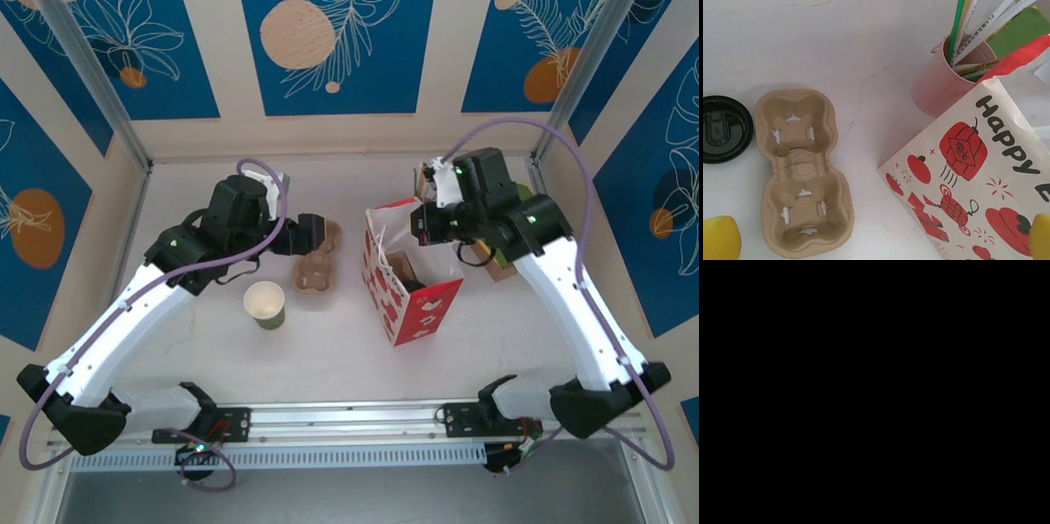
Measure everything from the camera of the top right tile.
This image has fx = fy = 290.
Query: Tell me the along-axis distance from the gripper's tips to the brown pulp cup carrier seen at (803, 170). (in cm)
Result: 22.8cm
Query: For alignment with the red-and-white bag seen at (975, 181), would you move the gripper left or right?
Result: Right
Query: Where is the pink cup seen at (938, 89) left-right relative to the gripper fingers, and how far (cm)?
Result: 8.6cm to the right
